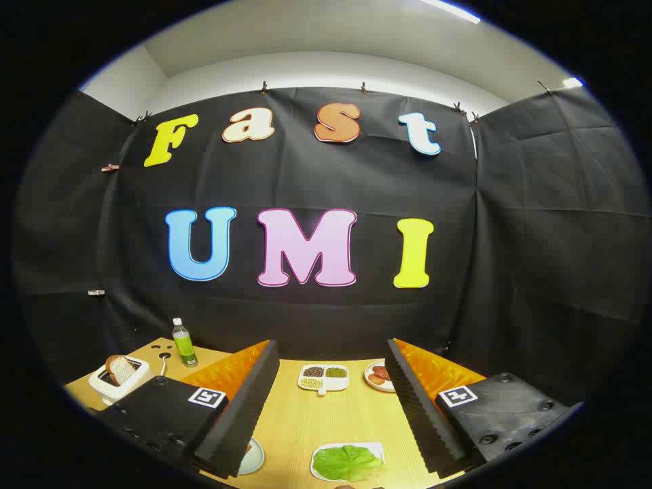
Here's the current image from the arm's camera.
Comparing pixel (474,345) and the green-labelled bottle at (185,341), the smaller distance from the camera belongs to the green-labelled bottle at (185,341).
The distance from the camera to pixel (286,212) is 79.7 centimetres.
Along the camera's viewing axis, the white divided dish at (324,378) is 56.8 centimetres out.
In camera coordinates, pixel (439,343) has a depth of 81.1 centimetres.
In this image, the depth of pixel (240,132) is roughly 82.7 centimetres.
